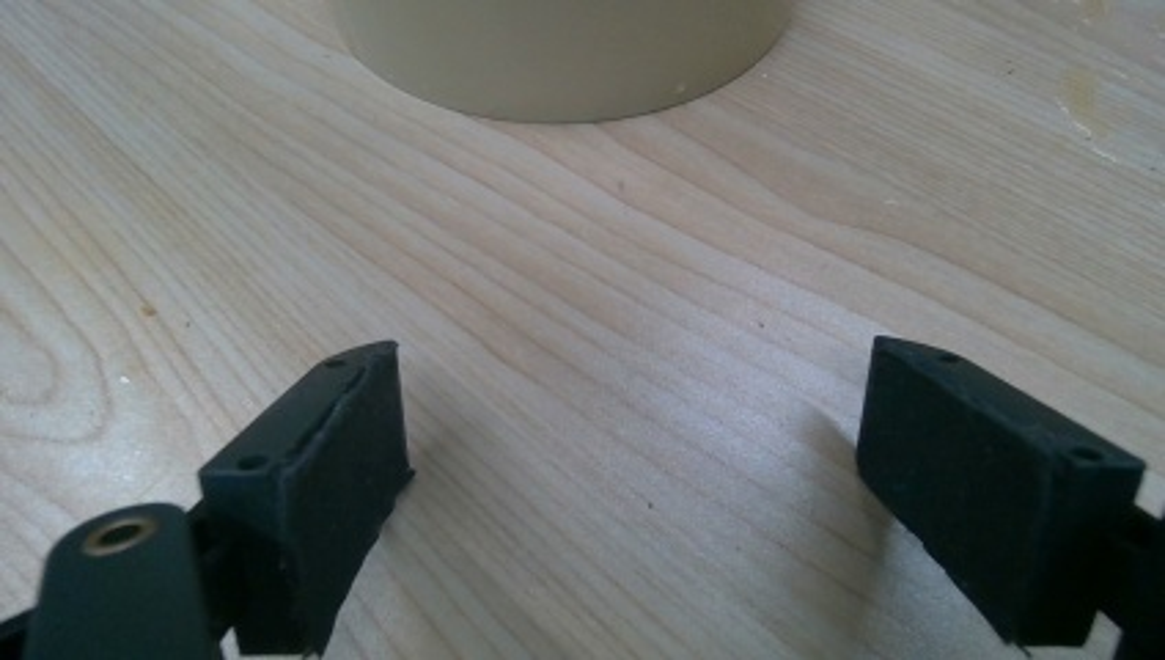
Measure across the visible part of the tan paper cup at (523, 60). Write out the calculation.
Physical size ≈ 9.7 cm
Edges: (364, 60), (754, 60)
Apparent size = 754 - 364 = 390 px
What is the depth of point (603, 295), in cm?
11.9
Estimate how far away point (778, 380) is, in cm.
10.9
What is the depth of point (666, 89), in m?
0.14
